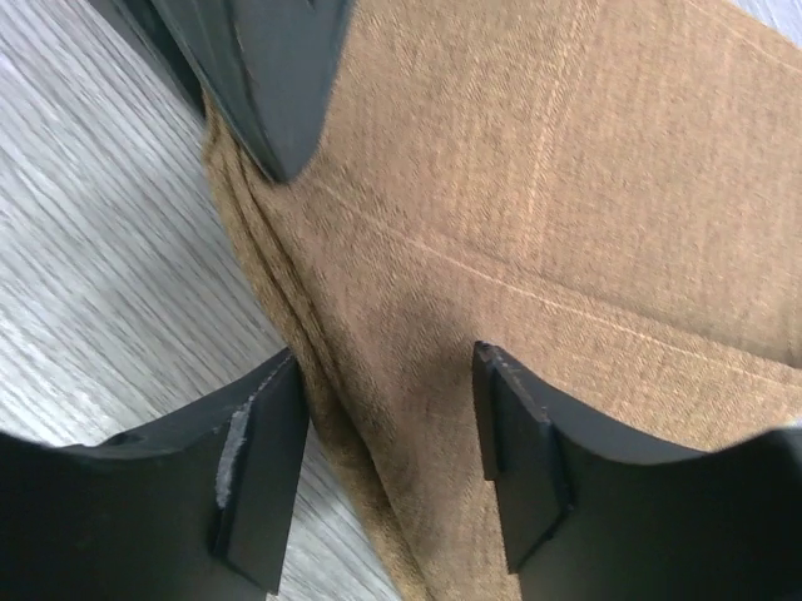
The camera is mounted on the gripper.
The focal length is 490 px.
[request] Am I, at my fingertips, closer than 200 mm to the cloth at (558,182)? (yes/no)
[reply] yes
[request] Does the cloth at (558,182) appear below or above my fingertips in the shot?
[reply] above
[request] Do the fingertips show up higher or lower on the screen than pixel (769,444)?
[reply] higher
